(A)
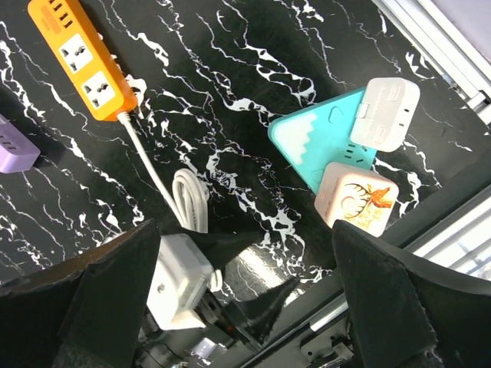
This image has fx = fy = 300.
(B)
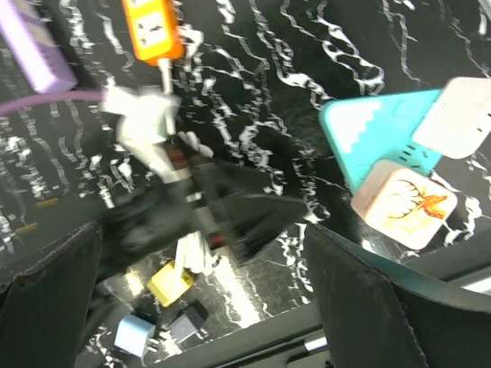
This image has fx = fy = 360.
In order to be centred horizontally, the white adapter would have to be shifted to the left.
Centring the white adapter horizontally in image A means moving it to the left.
